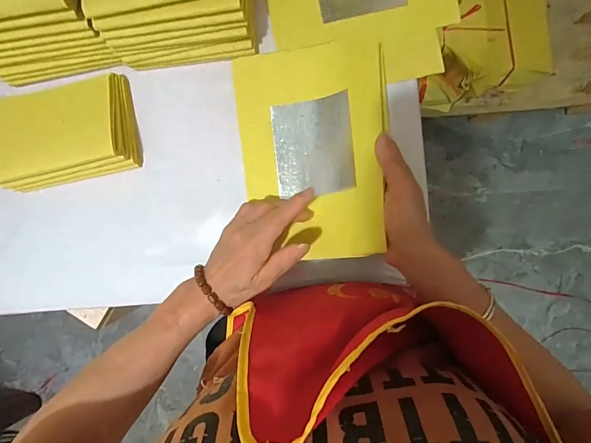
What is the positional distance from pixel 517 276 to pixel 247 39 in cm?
128.1

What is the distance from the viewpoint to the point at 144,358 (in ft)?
1.044

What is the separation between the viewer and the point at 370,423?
0.571ft

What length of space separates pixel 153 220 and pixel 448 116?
1086 millimetres

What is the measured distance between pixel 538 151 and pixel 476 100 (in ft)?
1.014

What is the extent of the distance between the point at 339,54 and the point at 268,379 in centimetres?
32.4

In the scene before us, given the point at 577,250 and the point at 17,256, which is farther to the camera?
the point at 577,250

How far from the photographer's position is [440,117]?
1.234 m

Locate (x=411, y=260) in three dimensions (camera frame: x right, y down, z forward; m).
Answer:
(0.099, 0.033, 0.306)

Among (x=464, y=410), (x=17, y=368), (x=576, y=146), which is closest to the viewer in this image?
(x=464, y=410)

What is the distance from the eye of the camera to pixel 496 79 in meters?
1.085

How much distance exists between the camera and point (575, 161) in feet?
4.139

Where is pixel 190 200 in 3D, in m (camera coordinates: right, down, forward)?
(-0.150, -0.030, 0.514)

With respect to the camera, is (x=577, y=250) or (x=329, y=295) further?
(x=577, y=250)

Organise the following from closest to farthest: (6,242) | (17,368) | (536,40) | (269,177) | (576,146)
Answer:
(269,177) < (6,242) < (536,40) < (576,146) < (17,368)

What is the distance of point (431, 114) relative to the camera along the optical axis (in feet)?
3.972

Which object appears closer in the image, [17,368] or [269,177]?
[269,177]

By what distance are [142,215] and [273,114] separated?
25.6cm

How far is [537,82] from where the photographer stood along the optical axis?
1.161 meters

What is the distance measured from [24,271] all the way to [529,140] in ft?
4.839

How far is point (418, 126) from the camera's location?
433mm

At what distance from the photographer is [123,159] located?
0.432m

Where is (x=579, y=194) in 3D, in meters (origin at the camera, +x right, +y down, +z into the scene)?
(1.006, -0.096, 1.271)
